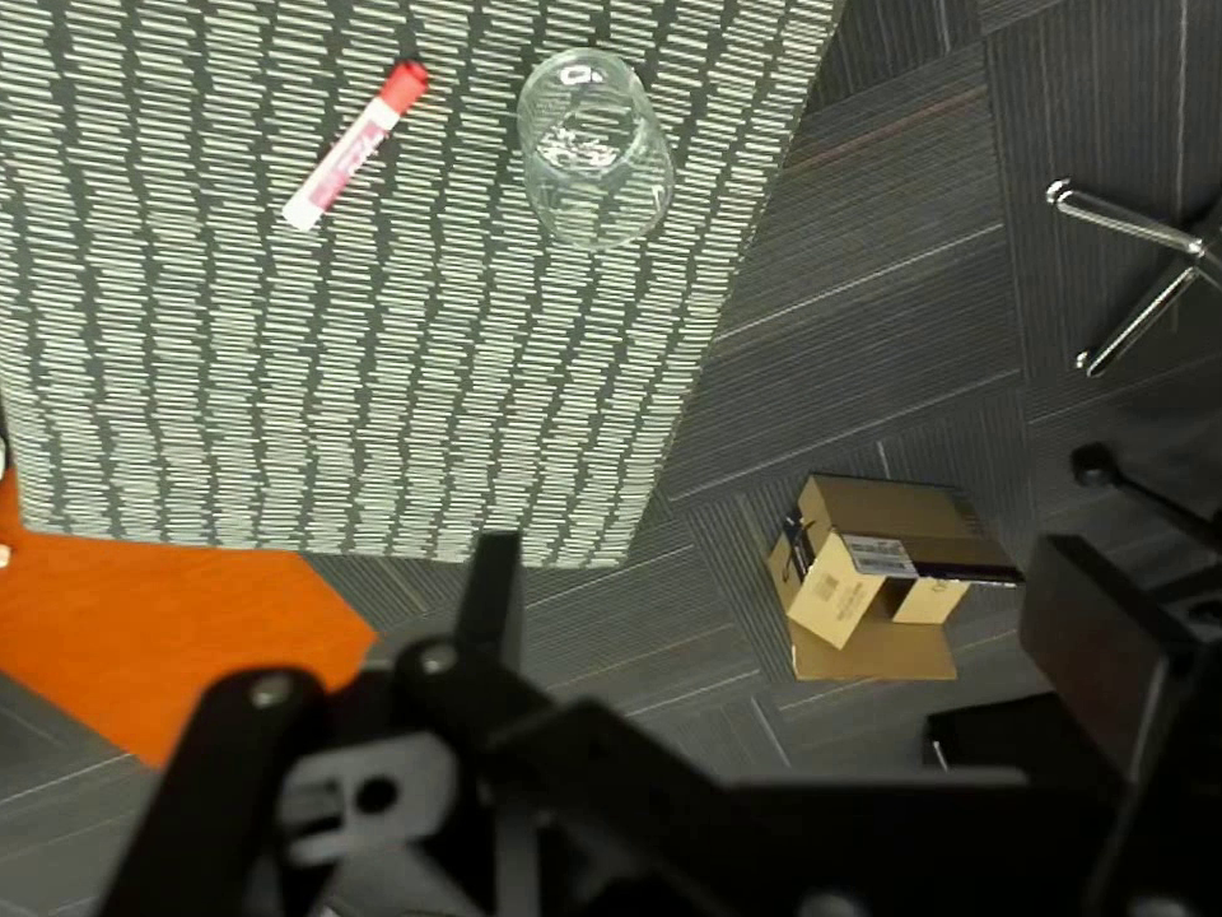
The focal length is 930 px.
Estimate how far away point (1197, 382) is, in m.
1.590
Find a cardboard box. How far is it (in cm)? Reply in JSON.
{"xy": [843, 591], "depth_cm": 153.8}
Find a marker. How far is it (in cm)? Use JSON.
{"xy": [353, 152], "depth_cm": 53.6}
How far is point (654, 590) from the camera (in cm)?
178.4
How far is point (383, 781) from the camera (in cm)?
11.3
